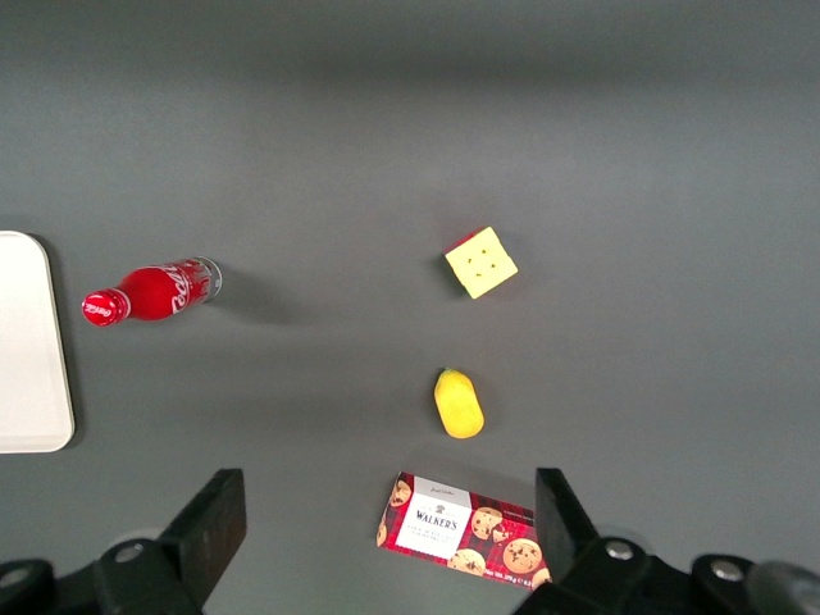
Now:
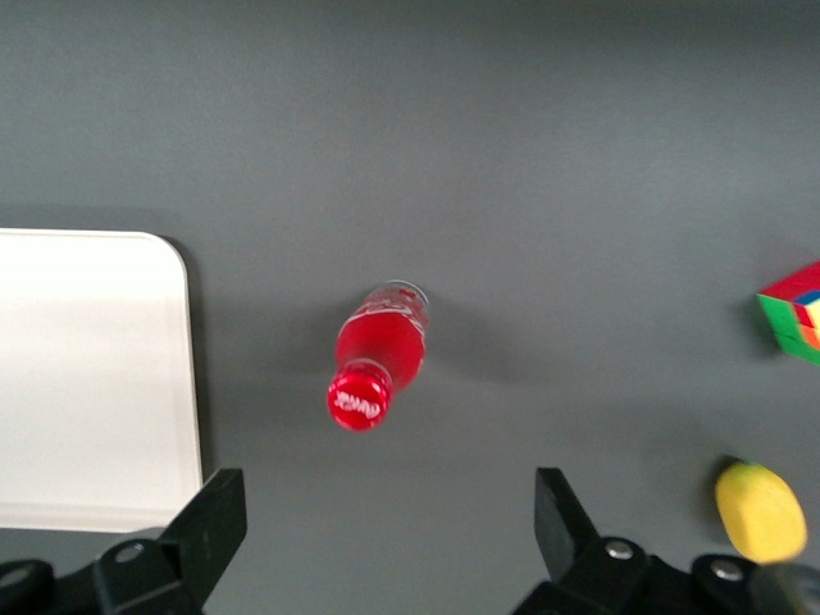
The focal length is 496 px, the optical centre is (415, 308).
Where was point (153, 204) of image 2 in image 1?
[20, 212]
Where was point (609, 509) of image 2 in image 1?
[365, 412]
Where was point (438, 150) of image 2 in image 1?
[214, 166]
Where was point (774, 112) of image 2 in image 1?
[435, 129]
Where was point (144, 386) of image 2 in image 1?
[25, 342]
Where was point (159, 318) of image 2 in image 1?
[32, 292]
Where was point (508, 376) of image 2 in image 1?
[280, 319]
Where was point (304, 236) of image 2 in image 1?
[129, 229]
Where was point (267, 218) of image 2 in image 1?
[102, 218]
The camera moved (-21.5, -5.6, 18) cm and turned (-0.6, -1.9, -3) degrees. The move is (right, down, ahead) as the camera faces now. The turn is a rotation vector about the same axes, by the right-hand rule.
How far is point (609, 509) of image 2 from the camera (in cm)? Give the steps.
In image 1: (365, 412)
Lens distortion: small
With the camera's turn undone = (365, 412) rotated by (0.6, 1.9, 3) degrees = (376, 404)
Parallax in x = 376 - 609 = -233 px
Pixels from centre = 376 - 415 = -39 px
Depth = (focal length * move right - pixels from centre * move ahead) / parallax = (496 * (-21.5) - (-39) * 18) / (-233) = (-10664 - (-702)) / (-233) = -9962 / (-233) = 42.8 cm
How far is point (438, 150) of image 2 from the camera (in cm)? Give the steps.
In image 1: (214, 166)
Lens distortion: small
With the camera's turn undone = (214, 166) rotated by (0.6, 1.9, 3) degrees = (240, 152)
Parallax in x = 240 - 438 = -198 px
Pixels from centre = 240 - 415 = -175 px
Depth = (focal length * move right - pixels from centre * move ahead) / parallax = (496 * (-21.5) - (-175) * 18) / (-198) = (-10664 - (-3150)) / (-198) = -7514 / (-198) = 37.9 cm
